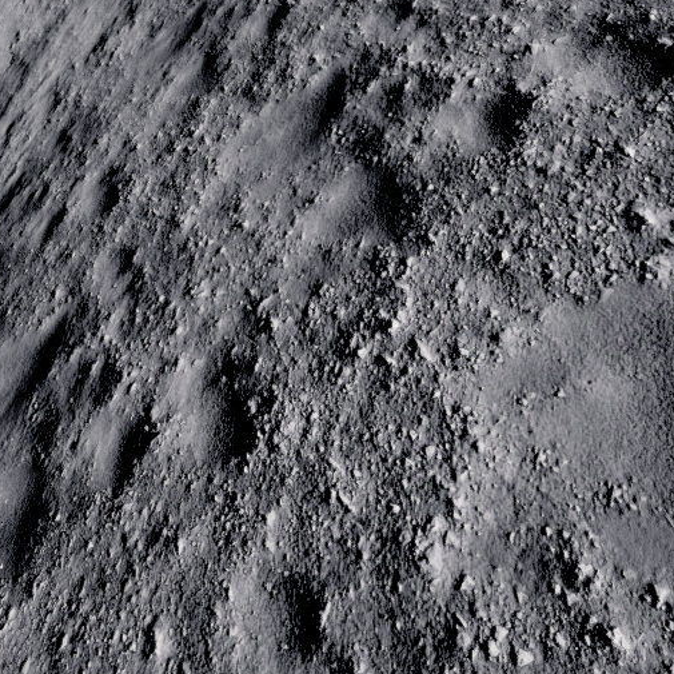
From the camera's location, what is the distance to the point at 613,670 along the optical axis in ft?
5.82

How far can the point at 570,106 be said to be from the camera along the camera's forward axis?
3.32 meters

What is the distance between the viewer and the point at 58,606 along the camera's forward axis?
314cm

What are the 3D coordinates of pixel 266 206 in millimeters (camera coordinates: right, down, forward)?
(-691, -1279, 4315)

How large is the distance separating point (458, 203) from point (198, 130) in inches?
150

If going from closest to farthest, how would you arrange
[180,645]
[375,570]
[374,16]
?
[375,570], [180,645], [374,16]

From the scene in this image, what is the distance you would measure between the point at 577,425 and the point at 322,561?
1.66 meters

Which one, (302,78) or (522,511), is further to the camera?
(302,78)

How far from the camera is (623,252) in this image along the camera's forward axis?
2623mm

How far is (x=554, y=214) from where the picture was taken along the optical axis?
295cm

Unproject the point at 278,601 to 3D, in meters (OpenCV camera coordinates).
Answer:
(-0.35, 1.59, 2.50)

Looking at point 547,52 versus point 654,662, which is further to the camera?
point 547,52

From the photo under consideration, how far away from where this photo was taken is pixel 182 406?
11.7ft

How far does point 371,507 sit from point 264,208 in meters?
3.04

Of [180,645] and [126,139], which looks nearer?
[180,645]

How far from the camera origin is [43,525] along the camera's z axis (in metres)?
3.59

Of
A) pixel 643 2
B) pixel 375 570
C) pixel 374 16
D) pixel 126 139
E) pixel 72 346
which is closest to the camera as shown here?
pixel 375 570

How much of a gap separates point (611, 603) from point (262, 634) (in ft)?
6.16

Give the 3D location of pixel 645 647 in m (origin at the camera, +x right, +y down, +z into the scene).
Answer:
(1.35, 1.37, 1.77)

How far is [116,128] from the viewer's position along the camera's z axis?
657 centimetres

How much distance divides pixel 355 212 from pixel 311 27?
3294mm

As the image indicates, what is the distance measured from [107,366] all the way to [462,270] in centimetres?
342

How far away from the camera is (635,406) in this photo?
221 cm
